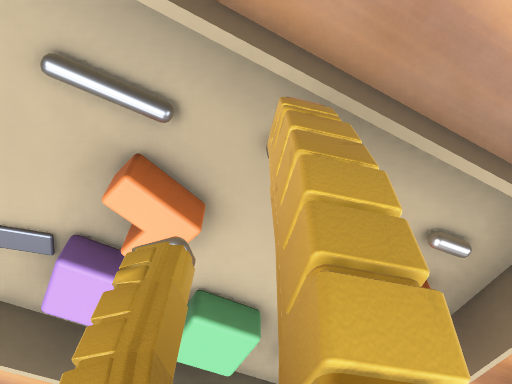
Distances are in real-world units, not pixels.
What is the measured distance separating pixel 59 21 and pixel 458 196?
235 millimetres

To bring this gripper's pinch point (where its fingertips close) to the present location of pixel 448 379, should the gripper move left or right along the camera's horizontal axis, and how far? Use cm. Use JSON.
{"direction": "right", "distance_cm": 1.7}

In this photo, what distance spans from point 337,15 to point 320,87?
0.165ft

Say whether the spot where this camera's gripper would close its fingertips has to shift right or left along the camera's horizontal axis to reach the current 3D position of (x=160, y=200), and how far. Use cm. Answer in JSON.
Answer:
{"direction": "left", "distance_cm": 5.4}

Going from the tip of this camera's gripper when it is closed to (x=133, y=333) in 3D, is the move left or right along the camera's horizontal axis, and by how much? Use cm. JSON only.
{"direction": "left", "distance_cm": 3.6}

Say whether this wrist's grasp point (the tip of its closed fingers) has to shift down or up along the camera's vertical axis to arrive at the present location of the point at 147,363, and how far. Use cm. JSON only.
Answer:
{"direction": "down", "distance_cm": 2.7}

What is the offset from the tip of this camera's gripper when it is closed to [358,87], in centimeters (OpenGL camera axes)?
(4.4, 6.4, -4.5)

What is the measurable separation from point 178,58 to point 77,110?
0.062 metres

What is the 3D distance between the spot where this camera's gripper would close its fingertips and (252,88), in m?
0.094

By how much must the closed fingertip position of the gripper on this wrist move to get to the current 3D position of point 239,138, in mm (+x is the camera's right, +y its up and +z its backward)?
(-12, 45, -80)

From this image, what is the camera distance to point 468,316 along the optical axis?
287 mm

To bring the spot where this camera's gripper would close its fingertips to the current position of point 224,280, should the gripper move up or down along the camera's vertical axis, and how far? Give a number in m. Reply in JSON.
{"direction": "down", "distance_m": 0.046}

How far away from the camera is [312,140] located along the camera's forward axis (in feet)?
0.267

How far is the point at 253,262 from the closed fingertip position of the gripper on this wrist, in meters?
0.135

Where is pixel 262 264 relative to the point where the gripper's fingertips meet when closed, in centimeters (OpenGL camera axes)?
(0.1, -3.4, -13.2)

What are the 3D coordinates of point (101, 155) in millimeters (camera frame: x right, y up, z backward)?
(-87, 21, -227)

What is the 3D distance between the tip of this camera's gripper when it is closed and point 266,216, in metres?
0.110

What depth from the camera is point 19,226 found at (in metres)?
0.255

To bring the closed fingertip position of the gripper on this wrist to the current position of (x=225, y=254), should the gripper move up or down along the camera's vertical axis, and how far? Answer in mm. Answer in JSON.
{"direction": "down", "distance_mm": 26}

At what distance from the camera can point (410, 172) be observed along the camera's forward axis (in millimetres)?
232
